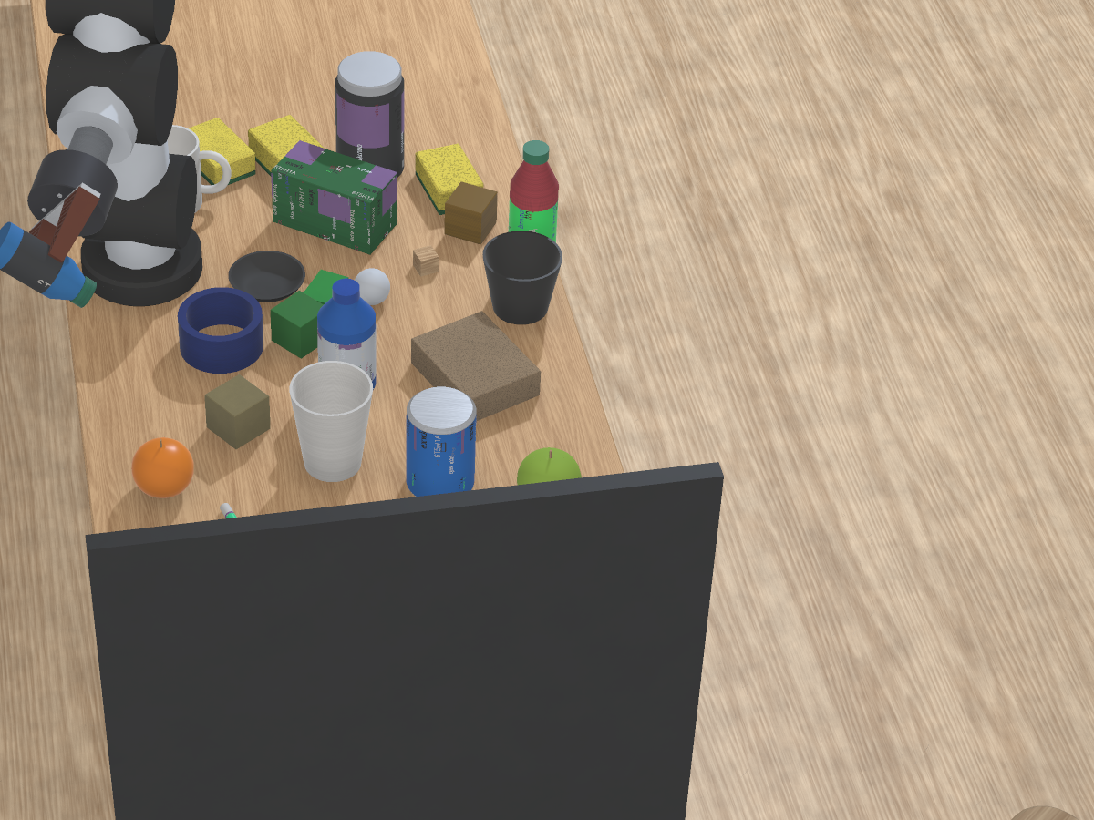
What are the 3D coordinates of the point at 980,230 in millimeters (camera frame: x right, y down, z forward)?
(700, -289, 4393)

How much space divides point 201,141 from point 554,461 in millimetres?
726

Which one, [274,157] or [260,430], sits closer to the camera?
[260,430]

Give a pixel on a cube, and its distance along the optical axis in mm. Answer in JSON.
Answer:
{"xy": [426, 261], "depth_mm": 3192}

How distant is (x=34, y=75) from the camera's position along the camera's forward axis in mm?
4611

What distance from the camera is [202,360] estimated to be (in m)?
3.053

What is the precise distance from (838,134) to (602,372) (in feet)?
2.441

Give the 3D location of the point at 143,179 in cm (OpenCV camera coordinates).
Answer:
(-45.2, -25.8, 304.9)

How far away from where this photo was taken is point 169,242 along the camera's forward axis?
3.095m

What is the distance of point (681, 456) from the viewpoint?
3969 mm

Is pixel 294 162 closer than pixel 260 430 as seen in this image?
No

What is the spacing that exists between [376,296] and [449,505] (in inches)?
26.02

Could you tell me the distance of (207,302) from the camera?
3097 millimetres

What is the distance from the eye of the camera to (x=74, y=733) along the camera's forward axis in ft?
11.593

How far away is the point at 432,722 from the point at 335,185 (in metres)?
0.764

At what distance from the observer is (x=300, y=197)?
10.571 ft

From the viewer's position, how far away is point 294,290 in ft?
10.312

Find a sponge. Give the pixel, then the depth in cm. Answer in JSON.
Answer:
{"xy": [226, 147], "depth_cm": 332.0}

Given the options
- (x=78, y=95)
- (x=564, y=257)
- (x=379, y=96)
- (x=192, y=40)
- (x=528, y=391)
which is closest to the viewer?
(x=78, y=95)
